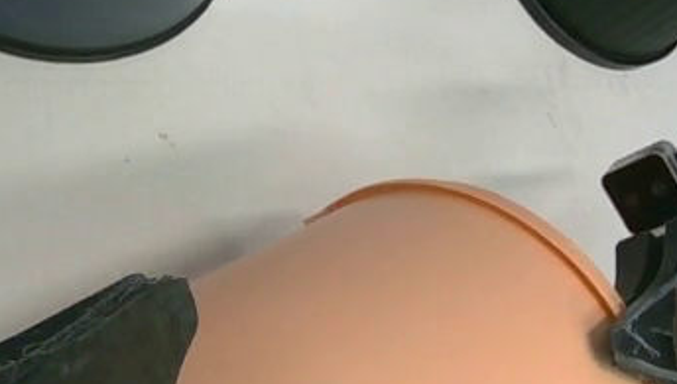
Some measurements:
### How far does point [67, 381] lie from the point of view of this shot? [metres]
0.109

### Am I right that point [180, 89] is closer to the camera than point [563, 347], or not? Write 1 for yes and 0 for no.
0

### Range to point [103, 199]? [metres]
0.500

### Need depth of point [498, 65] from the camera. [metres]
0.666

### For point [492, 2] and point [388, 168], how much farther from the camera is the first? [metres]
0.091

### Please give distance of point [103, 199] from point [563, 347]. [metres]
0.281

